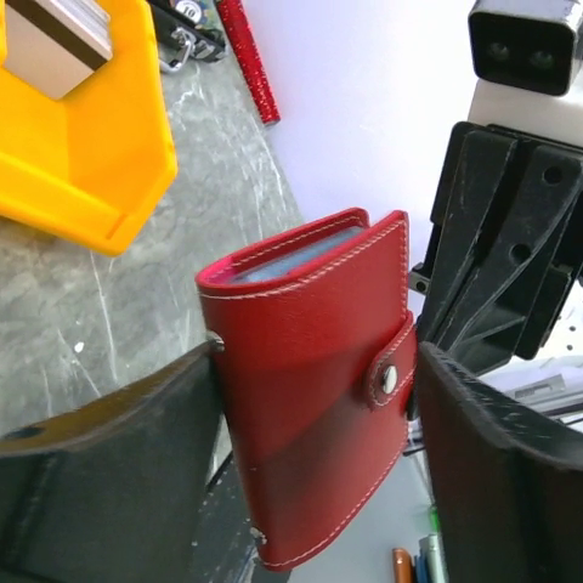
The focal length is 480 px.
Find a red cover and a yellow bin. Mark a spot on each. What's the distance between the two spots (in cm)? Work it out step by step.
Red cover: at (313, 337), depth ≈ 13.0 cm
Yellow bin: at (79, 167), depth ≈ 31.4 cm
Difference across the image ≈ 19.2 cm
Depth difference = 31.4 - 13.0 = 18.4 cm
Distance = √(difference across the image² + depth difference²) = √(19.2² + 18.4²) = 26.6 cm
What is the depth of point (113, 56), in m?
0.321
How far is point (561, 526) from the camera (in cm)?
5.5
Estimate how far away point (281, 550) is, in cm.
14.7
